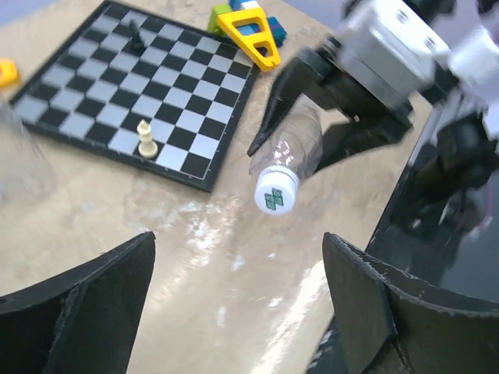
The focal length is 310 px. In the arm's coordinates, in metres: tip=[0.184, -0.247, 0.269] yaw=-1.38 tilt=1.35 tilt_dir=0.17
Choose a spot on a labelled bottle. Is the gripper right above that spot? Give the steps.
Labelled bottle: at (286, 160)
Going straight down, the gripper lands at: (225, 311)
Offset right in the picture ≈ 0.037 m
Offset up in the picture ≈ 0.080 m
Picture right, in the arm's axes = (cos(yaw), sin(yaw)) = (cos(-1.38), sin(-1.38)) = (0.190, -0.982)
Picture up, in the arm's axes = (-sin(yaw), cos(yaw)) = (0.982, 0.190)
Move = offset right × picture right + offset up × picture up = 0.037 × (0.190, -0.982) + 0.080 × (0.982, 0.190) = (0.086, -0.021) m
Target = tip + move = (0.184, -0.247) + (0.086, -0.021) = (0.270, -0.268) m
Distance to move = √(0.086² + (-0.021)²) = 0.089 m
Lined up (within 0.02 m)? 0.089 ≥ 0.02, so no
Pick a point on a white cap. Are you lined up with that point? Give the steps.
White cap: at (277, 183)
Going straight down, the gripper lands at: (225, 311)
Offset right in the picture ≈ 0.028 m
Offset up in the picture ≈ 0.053 m
Picture right, in the arm's axes = (cos(yaw), sin(yaw)) = (cos(-1.38), sin(-1.38)) = (0.190, -0.982)
Picture up, in the arm's axes = (-sin(yaw), cos(yaw)) = (0.982, 0.190)
Move = offset right × picture right + offset up × picture up = 0.028 × (0.190, -0.982) + 0.053 × (0.982, 0.190) = (0.057, -0.017) m
Target = tip + move = (0.184, -0.247) + (0.057, -0.017) = (0.241, -0.264) m
Distance to move = √(0.057² + (-0.017)²) = 0.059 m
Lined up (within 0.02 m)? 0.059 ≥ 0.02, so no
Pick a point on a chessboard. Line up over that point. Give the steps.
Chessboard: at (188, 85)
Going straight down, the gripper lands at: (225, 311)
Offset right in the picture ≈ -0.078 m
Offset up in the picture ≈ 0.342 m
Picture right, in the arm's axes = (cos(yaw), sin(yaw)) = (cos(-1.38), sin(-1.38)) = (0.190, -0.982)
Picture up, in the arm's axes = (-sin(yaw), cos(yaw)) = (0.982, 0.190)
Move = offset right × picture right + offset up × picture up = -0.078 × (0.190, -0.982) + 0.342 × (0.982, 0.190) = (0.321, 0.142) m
Target = tip + move = (0.184, -0.247) + (0.321, 0.142) = (0.505, -0.105) m
Distance to move = √(0.321² + 0.142²) = 0.351 m
Lined up to begin with (within 0.02 m)? 0.351 ≥ 0.02, so no
